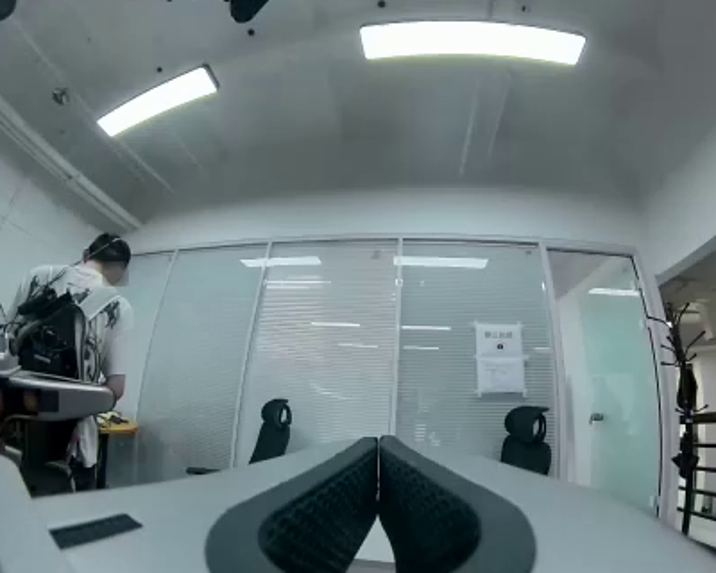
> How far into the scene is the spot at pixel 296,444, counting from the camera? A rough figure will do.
Estimated at 1.60 m.
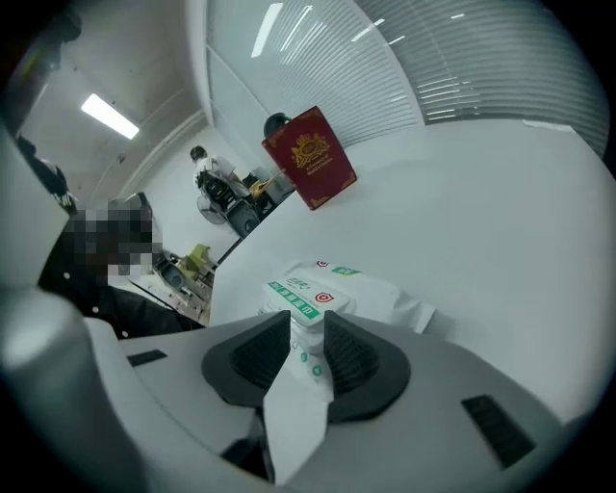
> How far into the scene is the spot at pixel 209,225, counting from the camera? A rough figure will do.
Estimated at 2.78 m.
